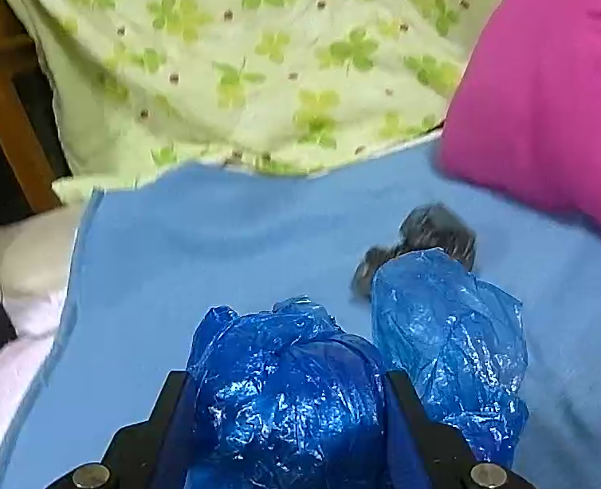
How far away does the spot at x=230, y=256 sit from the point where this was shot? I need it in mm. Measured from the camera, the spot at x=230, y=256 is 629 millimeters away.
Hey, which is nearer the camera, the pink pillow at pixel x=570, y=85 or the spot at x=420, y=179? Of the spot at x=420, y=179 and the pink pillow at pixel x=570, y=85, the one nearer the lens is the pink pillow at pixel x=570, y=85.
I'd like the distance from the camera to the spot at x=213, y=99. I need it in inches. Along the camera's viewing axis, the spot at x=213, y=99 is 35.2 inches out.
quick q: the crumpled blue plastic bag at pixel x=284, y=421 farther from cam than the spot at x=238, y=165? No.
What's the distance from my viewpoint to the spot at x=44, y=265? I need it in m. Looking through the camera, the spot at x=44, y=265 is about 0.736 meters away.
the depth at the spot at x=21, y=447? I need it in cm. The camera sees the spot at x=21, y=447 at a depth of 41.7 centimeters.
